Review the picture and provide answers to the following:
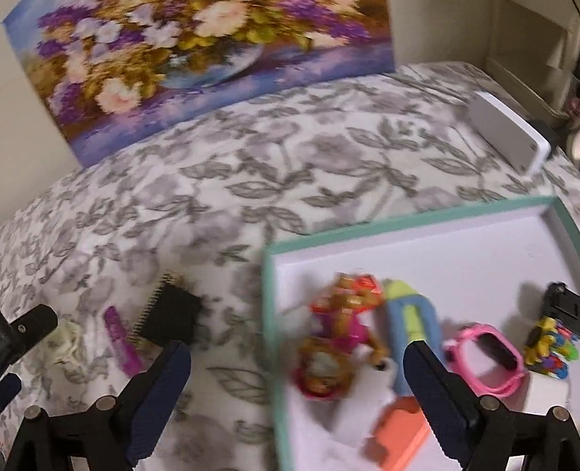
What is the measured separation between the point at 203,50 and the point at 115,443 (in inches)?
17.90

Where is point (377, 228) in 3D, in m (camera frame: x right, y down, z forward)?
(0.068, -0.006, 0.218)

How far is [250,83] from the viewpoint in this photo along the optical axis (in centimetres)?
39.9

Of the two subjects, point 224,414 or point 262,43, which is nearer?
point 224,414

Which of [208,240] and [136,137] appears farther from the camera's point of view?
[136,137]

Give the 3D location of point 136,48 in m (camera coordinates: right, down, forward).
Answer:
(-0.231, -0.293, 0.322)

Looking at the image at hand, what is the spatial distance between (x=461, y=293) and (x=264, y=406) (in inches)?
7.00

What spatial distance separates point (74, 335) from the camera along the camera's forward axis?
240 mm

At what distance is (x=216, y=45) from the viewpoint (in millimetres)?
347

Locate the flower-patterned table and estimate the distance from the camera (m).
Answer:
[250, 168], 0.321 m

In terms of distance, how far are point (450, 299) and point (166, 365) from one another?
0.665 feet

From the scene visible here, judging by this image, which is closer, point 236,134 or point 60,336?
point 60,336

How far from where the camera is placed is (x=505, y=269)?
0.196m

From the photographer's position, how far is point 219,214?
0.948 feet

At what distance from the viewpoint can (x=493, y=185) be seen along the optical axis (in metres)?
0.247

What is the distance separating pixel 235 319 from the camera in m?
0.228

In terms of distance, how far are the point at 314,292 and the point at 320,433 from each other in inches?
4.31

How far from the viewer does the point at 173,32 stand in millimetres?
319

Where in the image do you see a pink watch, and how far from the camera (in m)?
[485,360], 0.163 m
